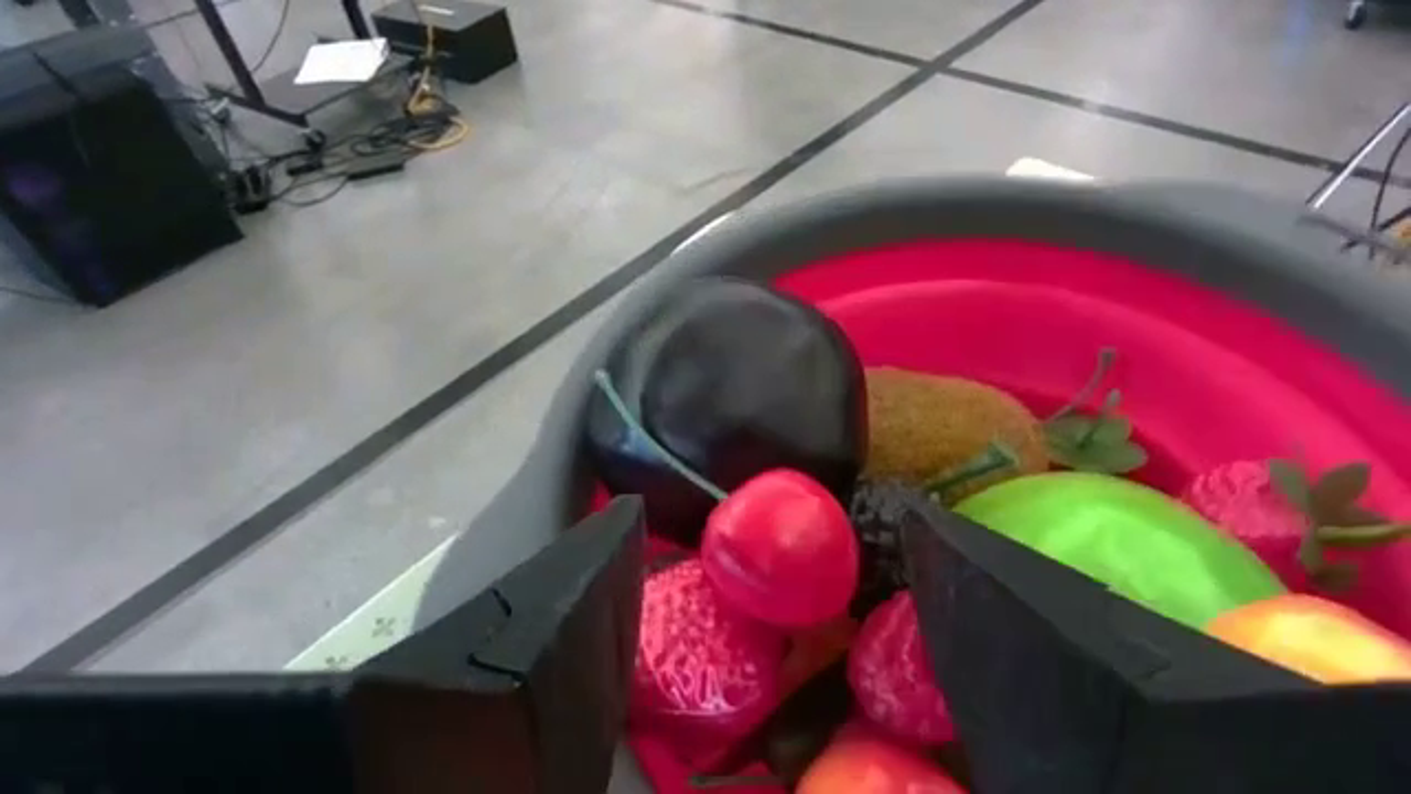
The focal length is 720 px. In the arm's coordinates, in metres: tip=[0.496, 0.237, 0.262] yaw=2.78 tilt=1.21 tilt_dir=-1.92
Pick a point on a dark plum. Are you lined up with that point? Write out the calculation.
Dark plum: pixel (739, 384)
Going straight down, the gripper lands at: (777, 527)
Offset right in the picture: about -0.004 m
Offset up in the picture: about 0.031 m
Picture right, in the arm's axes = (cos(yaw), sin(yaw)) = (cos(2.78), sin(2.78)) = (-0.935, 0.354)
Picture up, in the arm's axes = (-sin(yaw), cos(yaw)) = (-0.354, -0.935)
Move = offset right * picture right + offset up * picture up = -0.004 * (-0.935, 0.354) + 0.031 * (-0.354, -0.935) = (-0.007, -0.030) m
Target = tip + move = (0.496, 0.237) + (-0.007, -0.030) = (0.489, 0.207) m
Length of the move = sqrt((-0.007)^2 + (-0.030)^2) = 0.031 m
Lined up (within 0.02 m)? 0.031 >= 0.02, so no
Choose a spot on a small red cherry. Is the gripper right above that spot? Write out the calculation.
Small red cherry: pixel (777, 541)
Going straight down, the gripper lands at: (777, 527)
Offset right in the picture: about 0.000 m
Offset up in the picture: about -0.002 m
Picture right, in the arm's axes = (cos(yaw), sin(yaw)) = (cos(2.78), sin(2.78)) = (-0.935, 0.354)
Picture up, in the arm's axes = (-sin(yaw), cos(yaw)) = (-0.354, -0.935)
Move = offset right * picture right + offset up * picture up = 0.000 * (-0.935, 0.354) + (-0.002) * (-0.354, -0.935) = (0.001, 0.002) m
Target = tip + move = (0.496, 0.237) + (0.001, 0.002) = (0.497, 0.239) m
Length of the move = sqrt(0.001^2 + 0.002^2) = 0.002 m
Lined up (within 0.02 m)? 0.002 < 0.02, so yes
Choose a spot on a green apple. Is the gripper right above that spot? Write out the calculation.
Green apple: pixel (1114, 541)
Going straight down, the gripper lands at: (777, 527)
Offset right in the picture: about 0.058 m
Offset up in the picture: about 0.006 m
Picture right, in the arm's axes = (cos(yaw), sin(yaw)) = (cos(2.78), sin(2.78)) = (-0.935, 0.354)
Picture up, in the arm's axes = (-sin(yaw), cos(yaw)) = (-0.354, -0.935)
Move = offset right * picture right + offset up * picture up = 0.058 * (-0.935, 0.354) + 0.006 * (-0.354, -0.935) = (-0.056, 0.015) m
Target = tip + move = (0.496, 0.237) + (-0.056, 0.015) = (0.440, 0.252) m
Length of the move = sqrt((-0.056)^2 + 0.015^2) = 0.058 m
Lined up (within 0.02 m)? 0.058 >= 0.02, so no
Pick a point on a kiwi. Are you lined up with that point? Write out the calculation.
Kiwi: pixel (949, 426)
Going straight down, the gripper lands at: (777, 527)
Offset right in the picture: about 0.044 m
Offset up in the picture: about 0.052 m
Picture right, in the arm's axes = (cos(yaw), sin(yaw)) = (cos(2.78), sin(2.78)) = (-0.935, 0.354)
Picture up, in the arm's axes = (-sin(yaw), cos(yaw)) = (-0.354, -0.935)
Move = offset right * picture right + offset up * picture up = 0.044 * (-0.935, 0.354) + 0.052 * (-0.354, -0.935) = (-0.060, -0.033) m
Target = tip + move = (0.496, 0.237) + (-0.060, -0.033) = (0.436, 0.204) m
Length of the move = sqrt((-0.060)^2 + (-0.033)^2) = 0.068 m
Lined up (within 0.02 m)? 0.068 >= 0.02, so no
